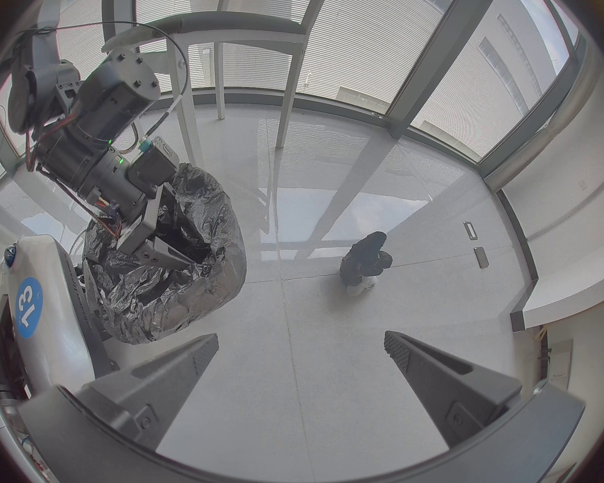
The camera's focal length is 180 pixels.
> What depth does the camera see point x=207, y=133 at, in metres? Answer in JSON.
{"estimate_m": 0.608}
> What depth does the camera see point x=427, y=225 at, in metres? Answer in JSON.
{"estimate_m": 0.676}
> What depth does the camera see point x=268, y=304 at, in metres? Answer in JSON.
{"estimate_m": 0.405}
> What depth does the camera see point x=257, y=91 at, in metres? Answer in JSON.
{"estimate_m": 0.732}
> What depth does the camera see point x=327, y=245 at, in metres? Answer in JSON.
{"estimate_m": 0.512}
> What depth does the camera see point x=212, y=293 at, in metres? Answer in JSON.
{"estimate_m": 0.184}
